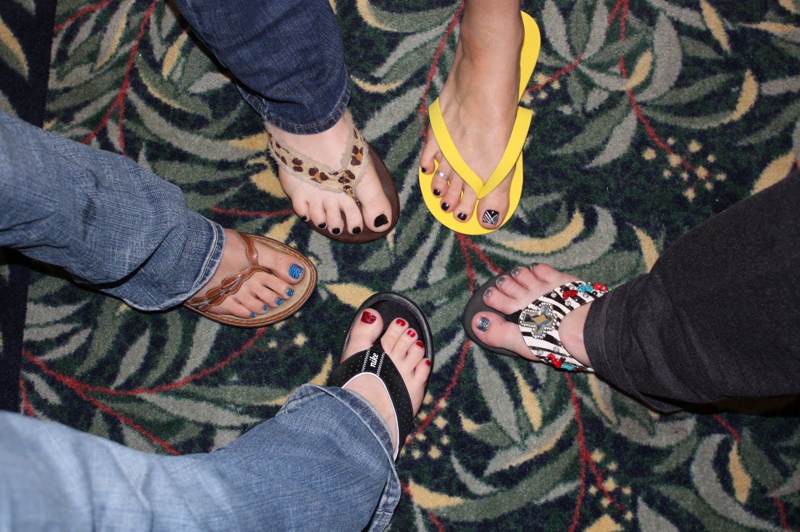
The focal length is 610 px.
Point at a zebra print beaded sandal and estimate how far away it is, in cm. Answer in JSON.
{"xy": [540, 320], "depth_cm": 60.1}
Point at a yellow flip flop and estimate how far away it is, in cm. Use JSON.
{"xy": [507, 155], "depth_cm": 61.0}
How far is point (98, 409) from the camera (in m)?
0.633
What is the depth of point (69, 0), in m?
0.690
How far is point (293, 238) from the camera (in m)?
0.658
